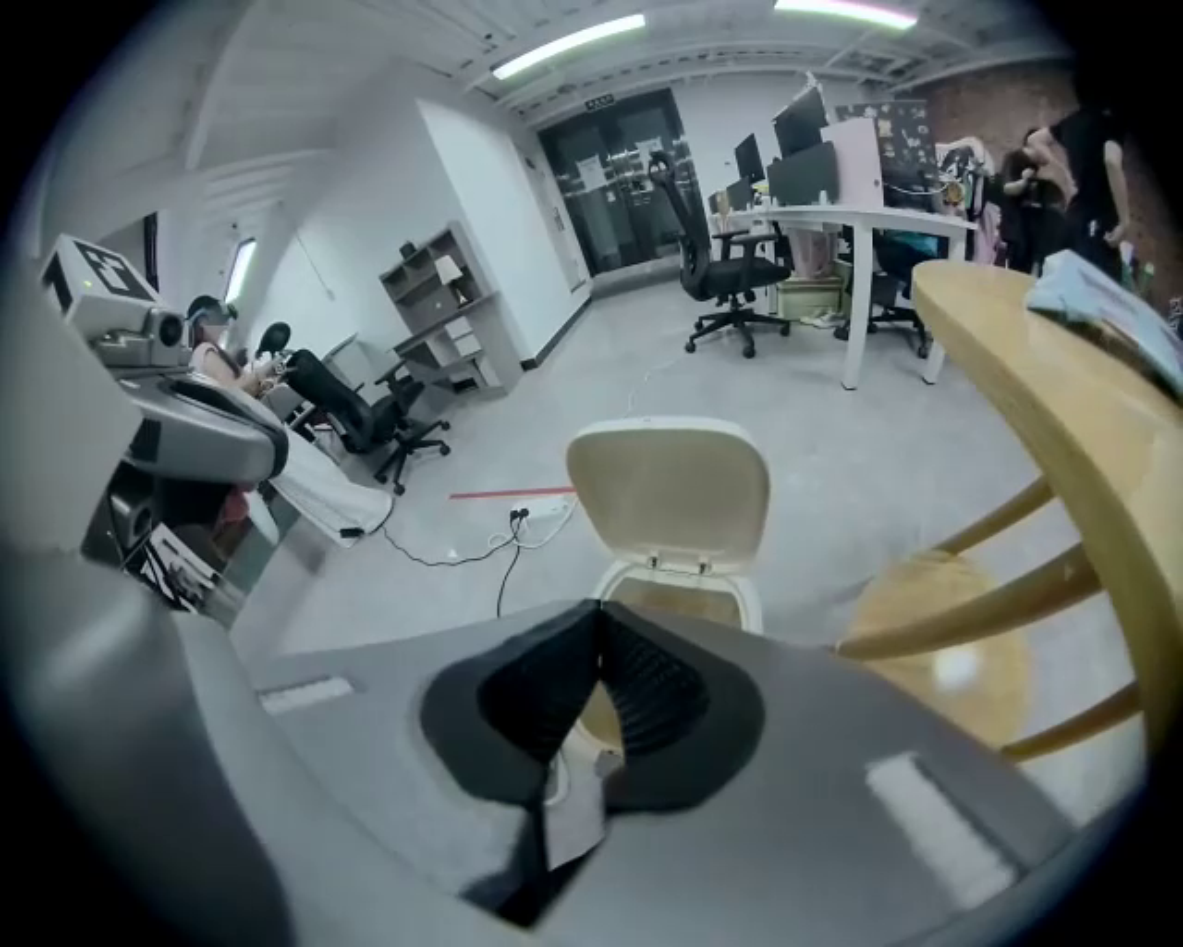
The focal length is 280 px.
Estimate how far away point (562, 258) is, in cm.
280.4
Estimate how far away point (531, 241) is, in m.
2.14
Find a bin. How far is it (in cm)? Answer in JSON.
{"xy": [675, 500], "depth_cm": 25.3}
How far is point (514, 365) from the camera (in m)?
2.09
